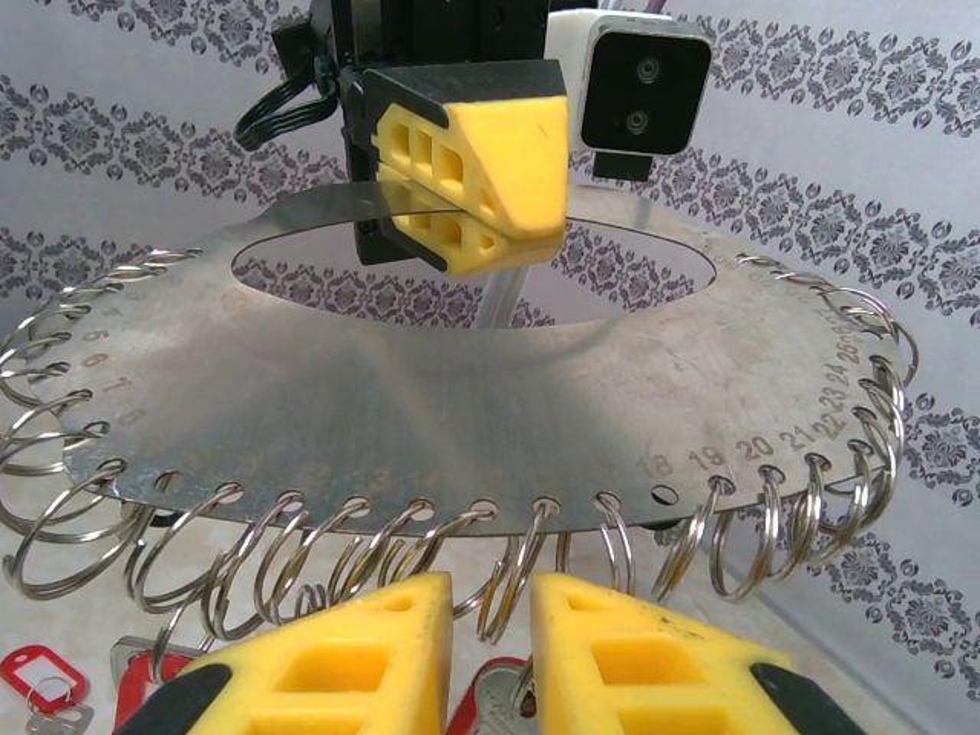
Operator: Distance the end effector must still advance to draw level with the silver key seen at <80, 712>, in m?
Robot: That'd be 0.130 metres.
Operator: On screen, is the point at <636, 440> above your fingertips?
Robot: Yes.
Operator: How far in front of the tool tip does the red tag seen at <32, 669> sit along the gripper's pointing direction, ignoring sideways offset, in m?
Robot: 0.147 metres forward.
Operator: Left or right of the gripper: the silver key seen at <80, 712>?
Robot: Pretty sure it's left.
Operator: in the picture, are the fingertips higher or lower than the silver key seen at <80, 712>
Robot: The fingertips are higher in the picture.
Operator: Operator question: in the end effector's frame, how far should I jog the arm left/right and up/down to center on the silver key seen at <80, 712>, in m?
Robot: Shift 0.208 metres to the left and 0.214 metres down.
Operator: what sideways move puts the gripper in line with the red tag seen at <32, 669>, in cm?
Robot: My estimate is 24.0 centimetres to the left.
